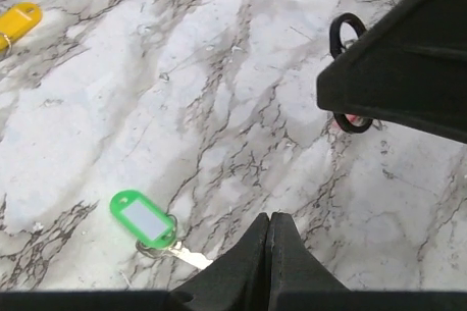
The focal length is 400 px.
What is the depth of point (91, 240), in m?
0.254
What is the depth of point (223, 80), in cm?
29.7
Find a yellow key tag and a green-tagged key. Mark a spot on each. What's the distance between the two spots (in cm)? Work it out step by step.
Yellow key tag: at (23, 16), depth ~ 29.5 cm
Green-tagged key: at (146, 220), depth ~ 25.4 cm
Gap in the image plane ~ 18.2 cm
Depth gap = 29.5 - 25.4 = 4.1 cm
Straight-line distance = sqrt(gap in the image plane**2 + depth gap**2) = sqrt(18.2**2 + 4.1**2) = 18.7 cm
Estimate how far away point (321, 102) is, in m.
0.138
